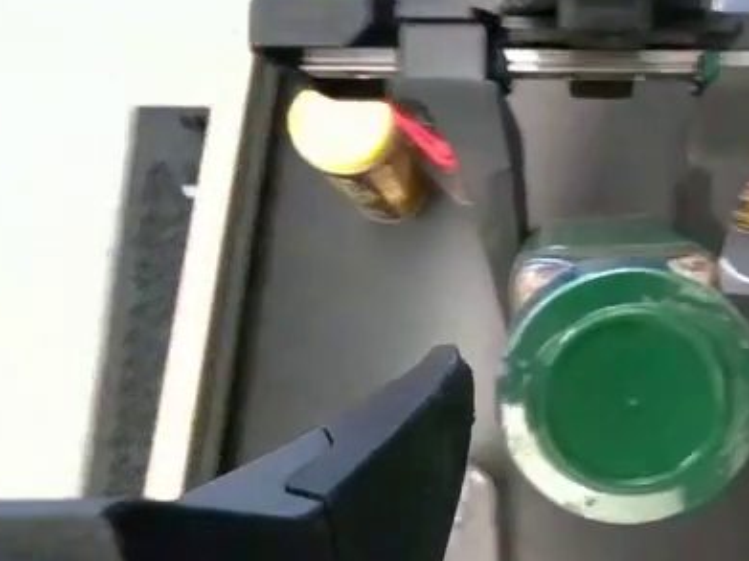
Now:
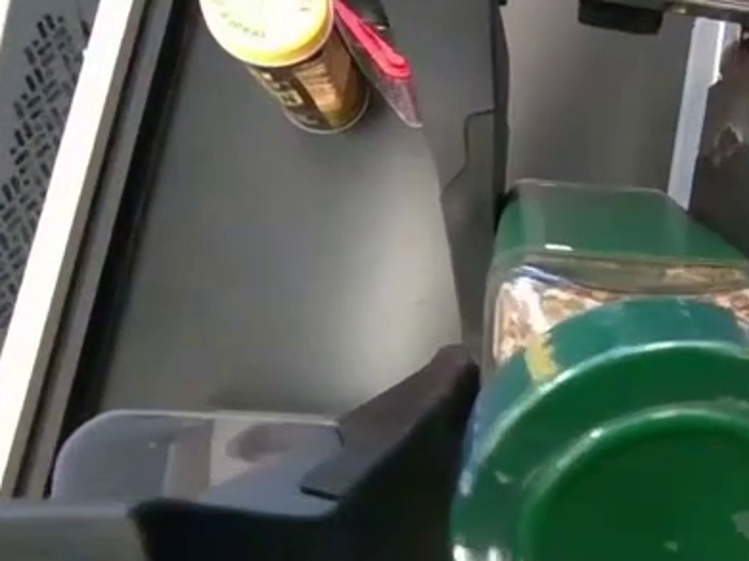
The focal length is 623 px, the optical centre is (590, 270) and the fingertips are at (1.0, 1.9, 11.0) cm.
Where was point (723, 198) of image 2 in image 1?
[688, 209]
